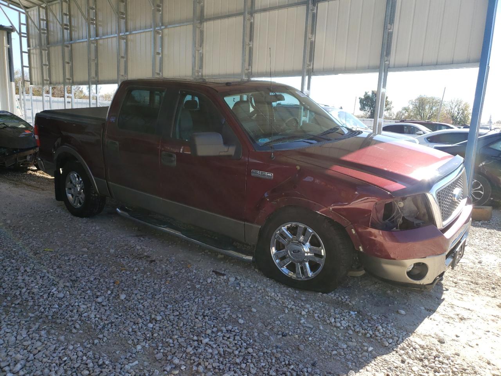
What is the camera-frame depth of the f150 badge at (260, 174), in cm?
363.1
